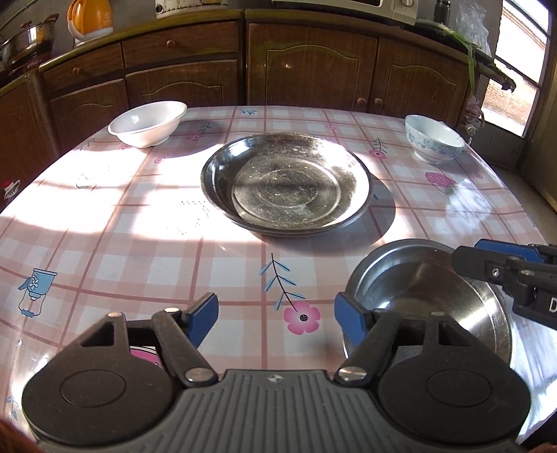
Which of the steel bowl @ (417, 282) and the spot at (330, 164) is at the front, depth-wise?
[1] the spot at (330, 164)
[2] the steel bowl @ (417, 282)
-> [2] the steel bowl @ (417, 282)
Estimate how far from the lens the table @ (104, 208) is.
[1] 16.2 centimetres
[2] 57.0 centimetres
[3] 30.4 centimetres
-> [3] 30.4 centimetres
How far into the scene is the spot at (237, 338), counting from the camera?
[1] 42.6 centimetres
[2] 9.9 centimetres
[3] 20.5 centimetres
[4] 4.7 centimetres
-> [3] 20.5 centimetres
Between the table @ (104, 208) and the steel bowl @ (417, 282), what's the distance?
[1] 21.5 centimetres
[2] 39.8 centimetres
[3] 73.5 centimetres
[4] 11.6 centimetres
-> [2] 39.8 centimetres
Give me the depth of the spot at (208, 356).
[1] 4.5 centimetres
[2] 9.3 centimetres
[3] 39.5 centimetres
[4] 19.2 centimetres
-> [4] 19.2 centimetres
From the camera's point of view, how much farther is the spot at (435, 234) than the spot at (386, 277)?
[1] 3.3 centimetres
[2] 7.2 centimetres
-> [2] 7.2 centimetres
